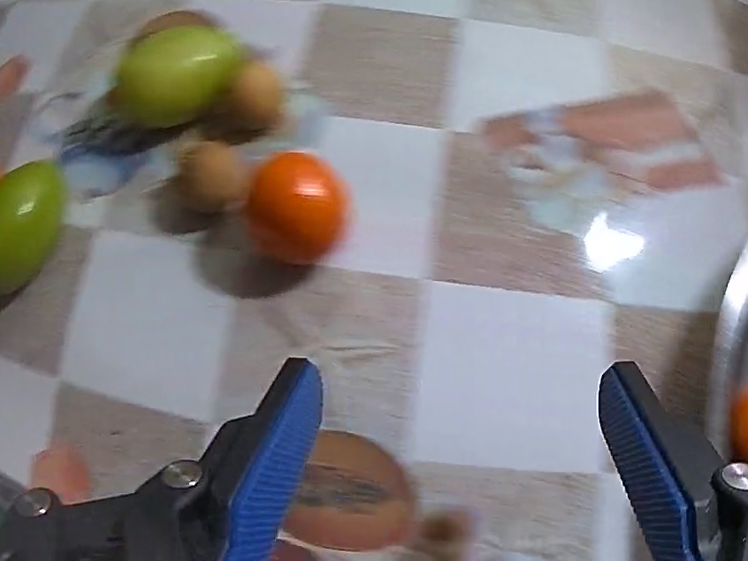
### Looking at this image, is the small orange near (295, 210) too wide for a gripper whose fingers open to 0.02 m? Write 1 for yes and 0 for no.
1

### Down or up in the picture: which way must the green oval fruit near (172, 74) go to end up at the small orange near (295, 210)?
Down.

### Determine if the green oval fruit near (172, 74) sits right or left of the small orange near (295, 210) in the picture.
Left.

